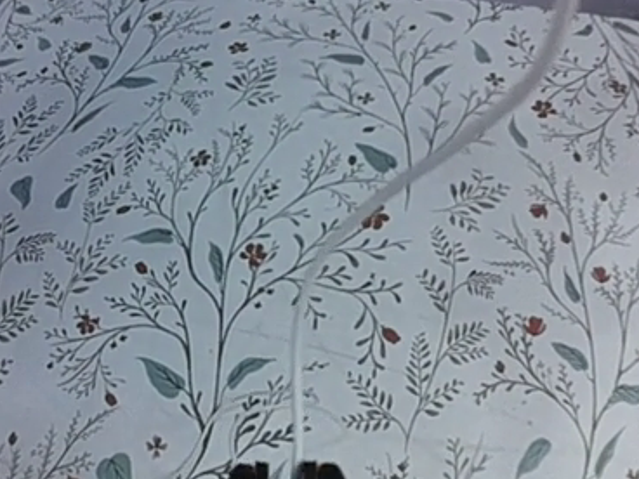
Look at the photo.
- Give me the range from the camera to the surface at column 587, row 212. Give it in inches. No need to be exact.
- 14 inches
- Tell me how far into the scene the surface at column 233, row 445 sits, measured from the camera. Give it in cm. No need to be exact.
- 28 centimetres
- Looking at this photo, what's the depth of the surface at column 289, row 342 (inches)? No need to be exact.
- 12 inches
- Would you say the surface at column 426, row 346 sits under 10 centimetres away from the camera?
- no
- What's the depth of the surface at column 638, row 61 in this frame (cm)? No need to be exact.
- 44 centimetres
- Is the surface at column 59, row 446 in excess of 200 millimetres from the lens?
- yes
